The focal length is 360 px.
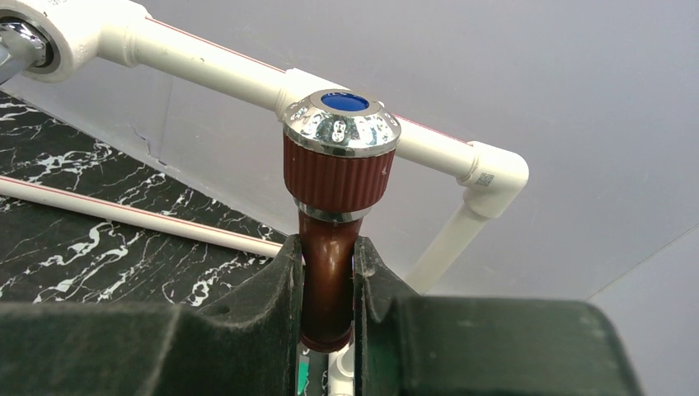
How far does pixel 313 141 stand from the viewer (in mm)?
103

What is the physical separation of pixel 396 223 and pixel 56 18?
0.521 metres

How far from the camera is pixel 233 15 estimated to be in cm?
49.6

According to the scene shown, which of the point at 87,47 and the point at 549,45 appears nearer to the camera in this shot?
the point at 87,47

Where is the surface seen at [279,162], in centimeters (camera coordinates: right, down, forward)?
(-12.0, -6.7, 60.3)

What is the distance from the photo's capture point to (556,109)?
1.539ft

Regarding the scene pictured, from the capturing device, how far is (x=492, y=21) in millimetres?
433

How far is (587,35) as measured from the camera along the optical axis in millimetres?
419

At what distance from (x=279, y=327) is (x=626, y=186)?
0.587 m

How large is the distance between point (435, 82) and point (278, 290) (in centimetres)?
46.0

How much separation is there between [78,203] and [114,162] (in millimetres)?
130

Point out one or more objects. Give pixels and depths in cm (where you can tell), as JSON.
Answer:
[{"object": "raised white pipe rail", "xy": [206, 62], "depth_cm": 19.9}, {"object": "dark reddish-brown water faucet", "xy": [338, 169]}]

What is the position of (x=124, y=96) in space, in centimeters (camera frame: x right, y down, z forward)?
(-38.5, -18.0, 60.4)

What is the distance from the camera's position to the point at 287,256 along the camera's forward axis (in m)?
0.116

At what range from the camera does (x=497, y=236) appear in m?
0.594

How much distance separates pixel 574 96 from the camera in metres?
0.456

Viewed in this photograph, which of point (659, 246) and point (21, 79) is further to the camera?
point (21, 79)

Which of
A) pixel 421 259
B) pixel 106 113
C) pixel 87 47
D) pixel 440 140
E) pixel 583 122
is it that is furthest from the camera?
pixel 106 113
